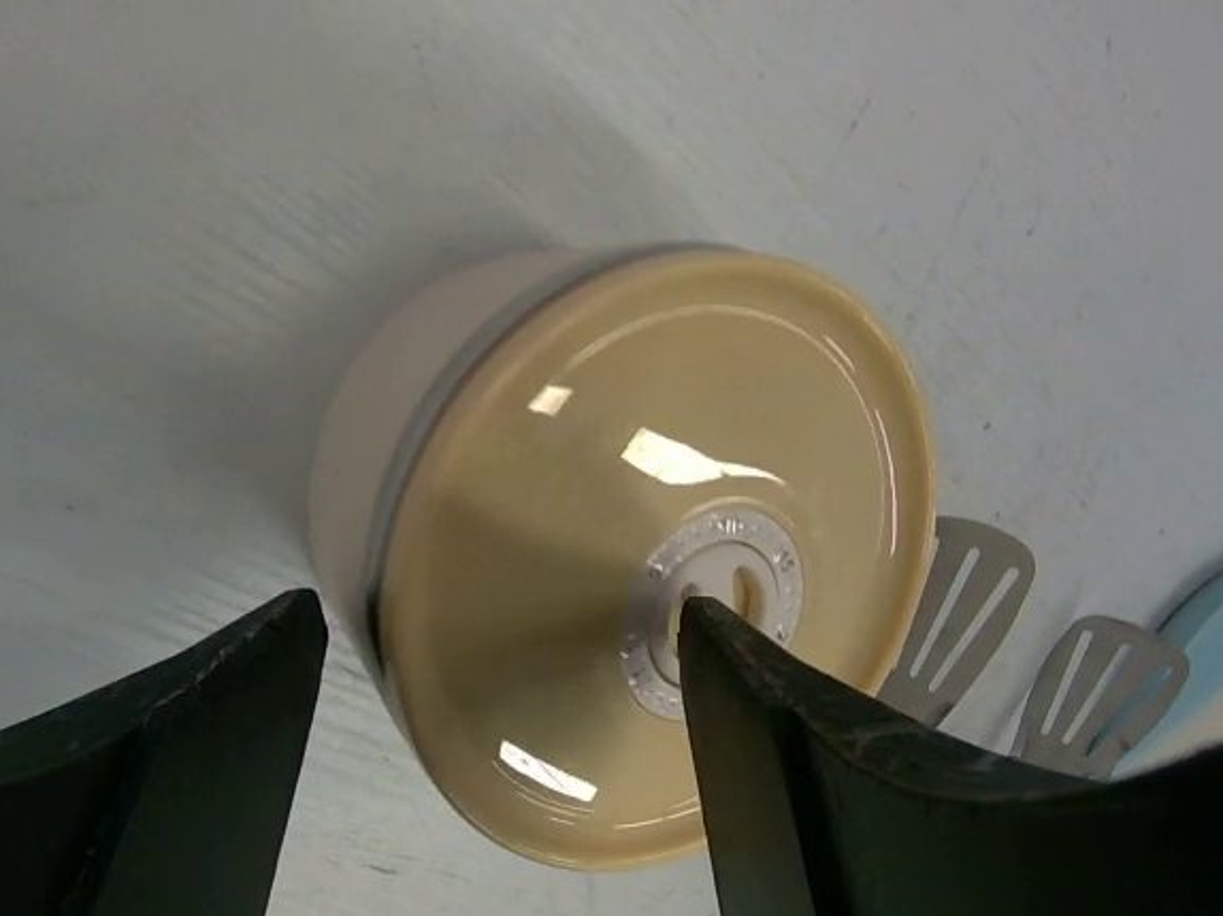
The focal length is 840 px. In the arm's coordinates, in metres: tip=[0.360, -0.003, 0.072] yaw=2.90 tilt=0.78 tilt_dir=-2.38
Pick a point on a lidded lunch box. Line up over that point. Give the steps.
Lidded lunch box: at (653, 599)
Where the gripper would land: (497, 613)
Offset right in the picture ≈ 0.023 m
Offset up in the picture ≈ 0.004 m
Picture right, in the arm's axes = (cos(yaw), sin(yaw)) = (cos(2.90), sin(2.90)) = (-0.971, 0.239)
Picture up, in the arm's axes = (-sin(yaw), cos(yaw)) = (-0.239, -0.971)
Move = offset right × picture right + offset up × picture up = 0.023 × (-0.971, 0.239) + 0.004 × (-0.239, -0.971) = (-0.023, 0.002) m
Goal = tip + move = (0.360, -0.003) + (-0.023, 0.002) = (0.337, -0.001) m
Distance to move = √((-0.023)² + 0.002²) = 0.023 m
Lined up before moving (within 0.02 m)? 0.023 ≥ 0.02, so no
